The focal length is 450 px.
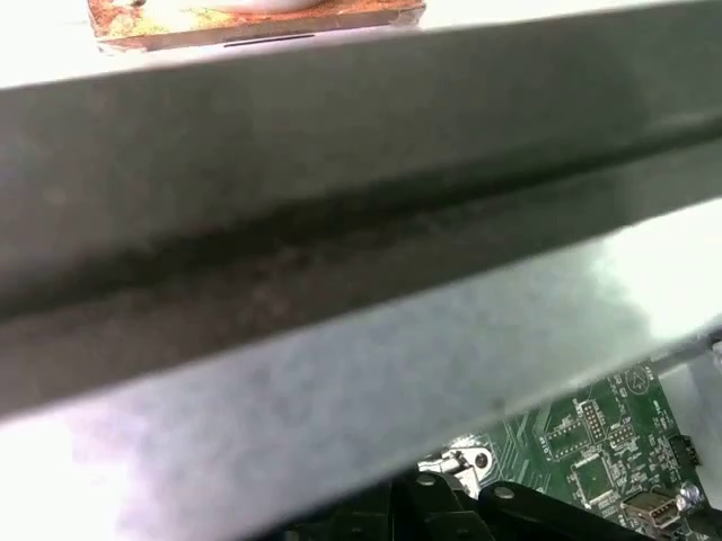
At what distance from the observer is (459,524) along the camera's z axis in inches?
4.42

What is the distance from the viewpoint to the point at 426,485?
0.135 meters

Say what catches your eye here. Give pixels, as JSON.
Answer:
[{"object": "grey case wall", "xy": [340, 283]}]

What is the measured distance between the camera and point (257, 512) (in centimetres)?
12.6

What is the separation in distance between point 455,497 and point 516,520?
1.7 centimetres

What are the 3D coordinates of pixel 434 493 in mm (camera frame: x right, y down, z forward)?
(22, 64, 130)

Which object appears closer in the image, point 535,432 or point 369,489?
point 369,489

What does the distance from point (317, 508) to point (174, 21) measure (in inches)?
7.97

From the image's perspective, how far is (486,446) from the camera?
0.173m

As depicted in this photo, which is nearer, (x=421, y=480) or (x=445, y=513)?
(x=445, y=513)

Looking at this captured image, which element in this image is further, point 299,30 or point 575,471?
point 299,30

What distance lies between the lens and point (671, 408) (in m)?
0.215

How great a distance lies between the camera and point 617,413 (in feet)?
0.626

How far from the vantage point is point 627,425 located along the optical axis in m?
0.191

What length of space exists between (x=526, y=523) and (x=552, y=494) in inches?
2.50

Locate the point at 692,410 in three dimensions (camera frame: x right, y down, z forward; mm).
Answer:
(164, 67, 217)

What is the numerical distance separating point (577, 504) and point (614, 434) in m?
0.034

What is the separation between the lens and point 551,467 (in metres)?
0.178
